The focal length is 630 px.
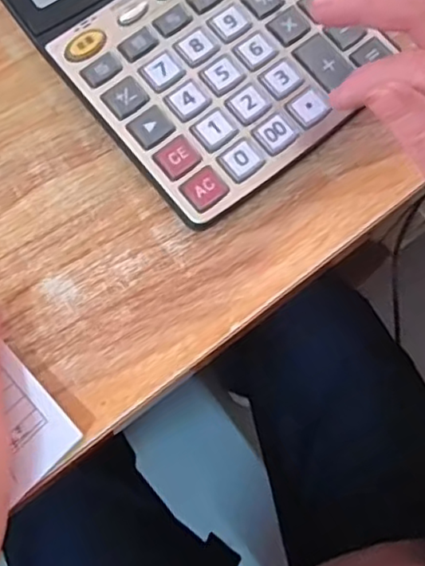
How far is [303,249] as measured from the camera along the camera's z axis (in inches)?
11.28

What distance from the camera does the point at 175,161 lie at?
276mm

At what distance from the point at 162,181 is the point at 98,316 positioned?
0.065 m

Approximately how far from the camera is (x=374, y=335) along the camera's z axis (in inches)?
22.81

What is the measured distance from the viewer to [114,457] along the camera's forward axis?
561 millimetres

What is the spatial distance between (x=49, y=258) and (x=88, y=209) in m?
0.029

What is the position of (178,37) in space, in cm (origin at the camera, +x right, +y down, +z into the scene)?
(-1.6, -11.7, 28.6)

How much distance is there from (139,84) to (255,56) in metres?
0.057

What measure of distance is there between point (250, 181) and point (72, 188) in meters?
0.083

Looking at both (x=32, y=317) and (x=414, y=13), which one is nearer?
(x=414, y=13)

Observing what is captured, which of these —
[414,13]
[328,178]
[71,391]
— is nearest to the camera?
[414,13]

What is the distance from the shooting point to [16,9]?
0.276 m

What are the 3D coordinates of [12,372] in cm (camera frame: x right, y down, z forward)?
(-8.2, 3.6, 26.1)

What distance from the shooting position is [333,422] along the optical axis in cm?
53.5

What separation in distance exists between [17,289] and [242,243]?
0.102 metres

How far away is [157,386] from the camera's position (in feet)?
0.883

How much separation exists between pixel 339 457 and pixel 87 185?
0.337 m

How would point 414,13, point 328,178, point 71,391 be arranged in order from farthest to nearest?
point 328,178 → point 71,391 → point 414,13

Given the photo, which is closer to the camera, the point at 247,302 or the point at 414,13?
the point at 414,13

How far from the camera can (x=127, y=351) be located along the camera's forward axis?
0.897ft

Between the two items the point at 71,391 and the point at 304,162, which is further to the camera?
the point at 304,162

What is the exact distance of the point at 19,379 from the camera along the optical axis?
26.1 cm

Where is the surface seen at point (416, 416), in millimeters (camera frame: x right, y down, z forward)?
(172, 110, 558)
